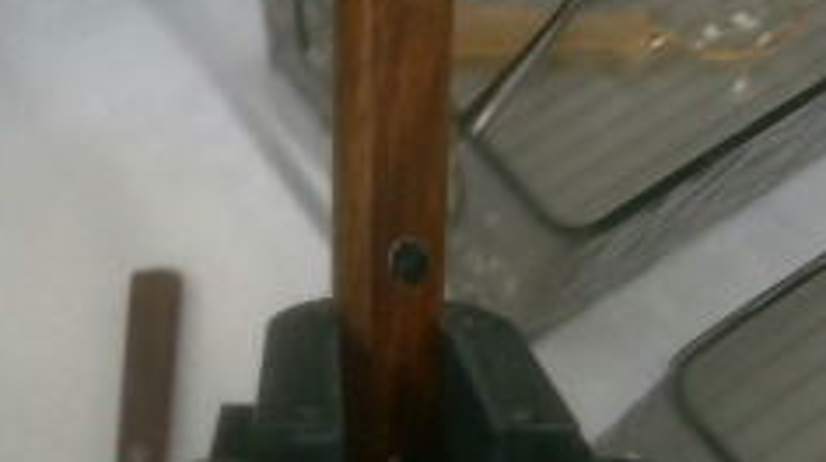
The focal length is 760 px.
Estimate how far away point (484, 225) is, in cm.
19.8
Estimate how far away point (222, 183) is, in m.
0.269
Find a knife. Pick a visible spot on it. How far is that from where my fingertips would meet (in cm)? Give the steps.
Where the fingertips would meet: pixel (378, 356), depth ≈ 11.2 cm
Knife: pixel (390, 120), depth ≈ 8.3 cm
Ahead = object depth - fingertip depth = 8.3 - 11.2 = -2.9 cm
Right of the fingertips ≈ -0.1 cm
Down from the fingertips ≈ -2.7 cm
Straight-line distance = sqrt(ahead^2 + right^2 + down^2) = sqrt((-2.9)^2 + (-0.1)^2 + (-2.7)^2) = 4.0 cm
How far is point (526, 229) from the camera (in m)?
0.180
